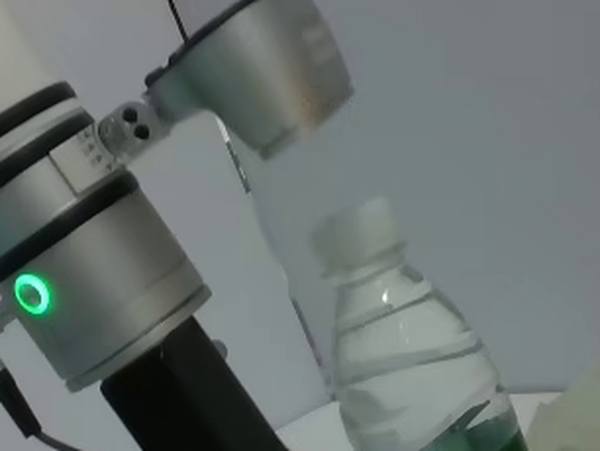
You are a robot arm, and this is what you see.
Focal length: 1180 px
Looking through the camera, the point at 522,181 is about 70.0cm away.
The point at 365,157 and the point at 204,420 sit about 47.1cm from each other.
The point at 365,157 lies at roughly 81.6cm from the camera.
Seen from the camera, the point at 83,412 lies at a depth of 86.3cm.
